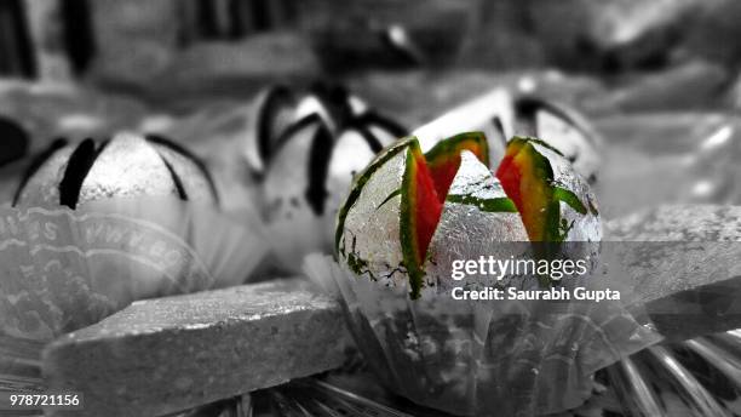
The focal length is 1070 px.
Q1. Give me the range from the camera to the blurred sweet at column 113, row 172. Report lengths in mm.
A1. 232mm

